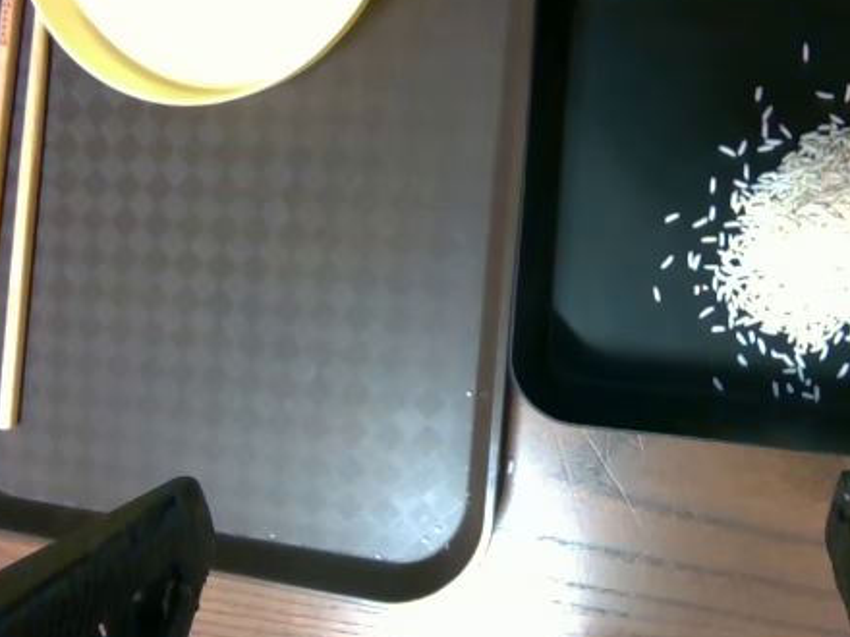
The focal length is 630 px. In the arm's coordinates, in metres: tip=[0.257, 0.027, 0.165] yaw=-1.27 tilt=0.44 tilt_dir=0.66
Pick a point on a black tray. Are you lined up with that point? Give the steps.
Black tray: at (669, 31)
Going straight down, the gripper lands at: (575, 374)
Gap right in the picture ~ 0.038 m
Gap up in the picture ~ 0.141 m
Picture right, in the arm's axes = (cos(yaw), sin(yaw)) = (cos(-1.27), sin(-1.27)) = (0.296, -0.955)
Picture up, in the arm's axes = (-sin(yaw), cos(yaw)) = (0.955, 0.296)
Move = gap right * picture right + gap up * picture up = 0.038 * (0.296, -0.955) + 0.141 * (0.955, 0.296) = (0.146, 0.005) m
Target = tip + move = (0.257, 0.027) + (0.146, 0.005) = (0.403, 0.032) m
Length of the move = sqrt(0.146**2 + 0.005**2) = 0.146 m
Lined up (within 0.02 m)? 0.146 >= 0.02, so no
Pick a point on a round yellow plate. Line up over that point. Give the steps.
Round yellow plate: at (192, 29)
Going straight down, the gripper lands at: (575, 374)
Gap right in the picture ~ -0.175 m
Gap up in the picture ~ 0.155 m
Picture right, in the arm's axes = (cos(yaw), sin(yaw)) = (cos(-1.27), sin(-1.27)) = (0.296, -0.955)
Picture up, in the arm's axes = (-sin(yaw), cos(yaw)) = (0.955, 0.296)
Move = gap right * picture right + gap up * picture up = -0.175 * (0.296, -0.955) + 0.155 * (0.955, 0.296) = (0.096, 0.213) m
Target = tip + move = (0.257, 0.027) + (0.096, 0.213) = (0.353, 0.240) m
Length of the move = sqrt(0.096**2 + 0.213**2) = 0.234 m
Lined up already (within 0.02 m)? 0.234 >= 0.02, so no
